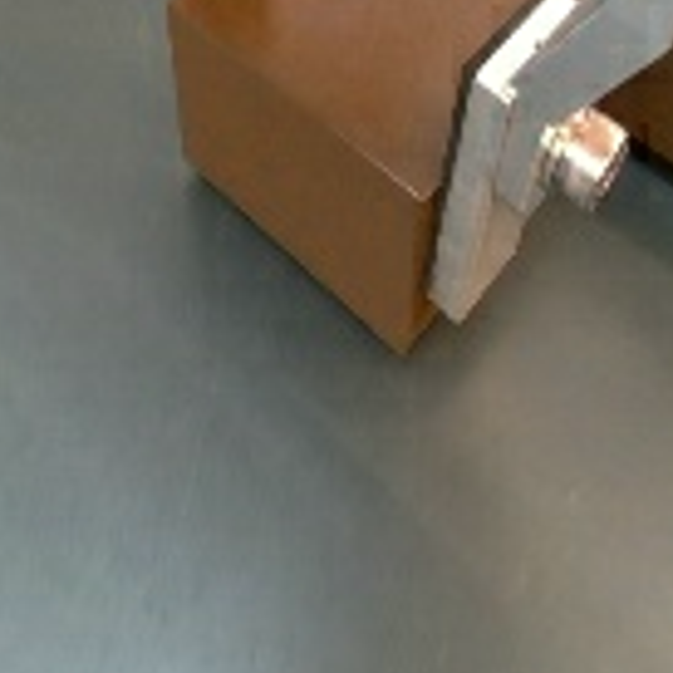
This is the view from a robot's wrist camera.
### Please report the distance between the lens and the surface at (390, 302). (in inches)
Roughly 5.7 inches.

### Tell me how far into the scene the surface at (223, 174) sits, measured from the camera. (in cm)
I'd estimate 15.6 centimeters.

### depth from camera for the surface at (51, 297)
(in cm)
Approximately 14.7 centimeters.

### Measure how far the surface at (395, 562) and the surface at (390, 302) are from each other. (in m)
Roughly 0.038 meters in a straight line.

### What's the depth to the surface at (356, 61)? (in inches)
Roughly 5.8 inches.

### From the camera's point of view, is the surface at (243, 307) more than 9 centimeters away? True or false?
true

